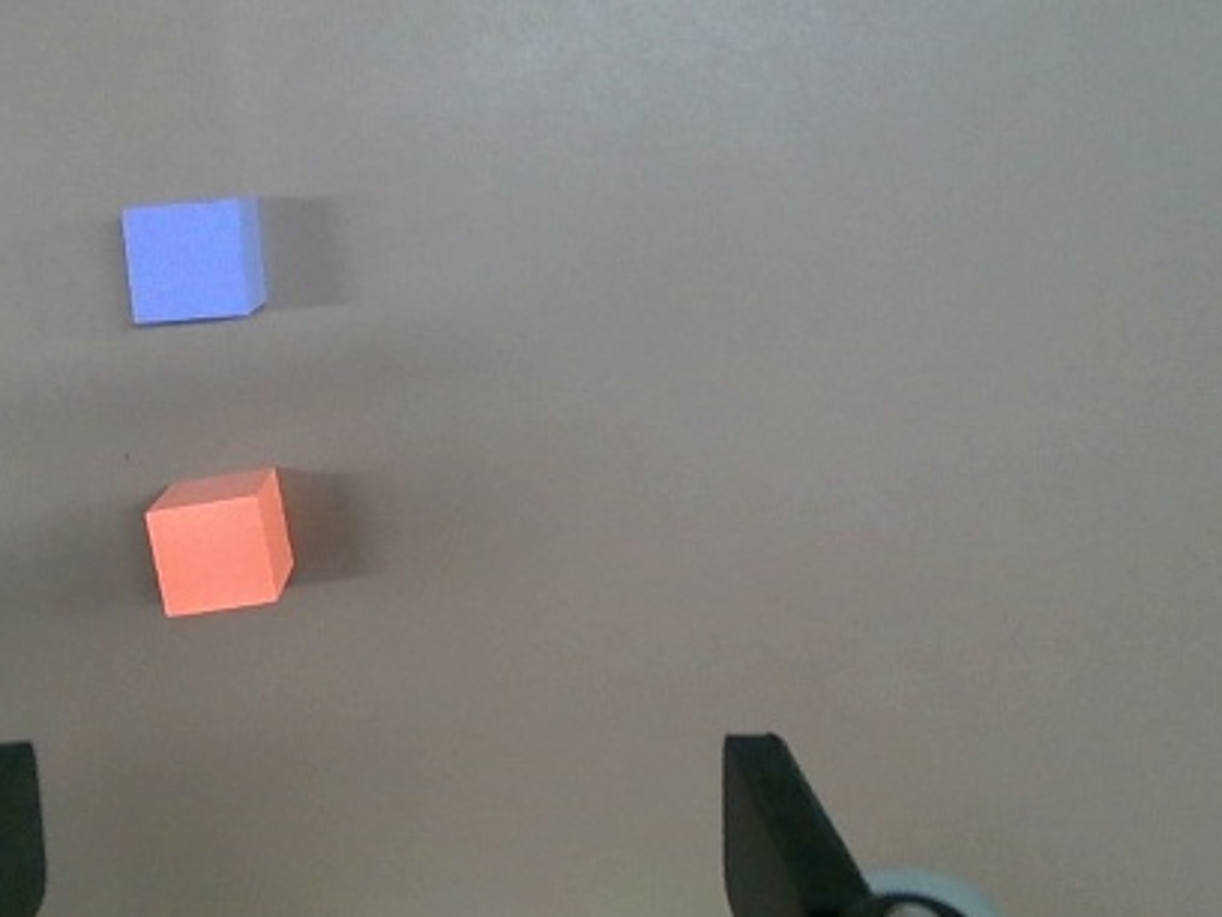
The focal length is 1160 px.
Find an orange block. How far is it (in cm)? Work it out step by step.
Location: (223, 546)
Edges: (209, 477), (231, 607)
Size in pixels = √((231 − 209)² + (607 − 477)²) = 132 px
True size ≈ 7.4 cm
Depth = focal length × true size / size in pixels = 1160 × 7.4 / 132 = 65.0 cm
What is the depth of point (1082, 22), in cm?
63.2
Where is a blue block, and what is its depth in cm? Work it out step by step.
Location: (196, 268)
Edges: (130, 267), (261, 255)
Size in pixels = √((261 − 130)² + (267 − 255)²) = 132 px
True size ≈ 6.7 cm
Depth = focal length × true size / size in pixels = 1160 × 6.7 / 132 = 58.9 cm
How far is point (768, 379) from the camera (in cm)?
66.7
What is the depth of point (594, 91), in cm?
64.3
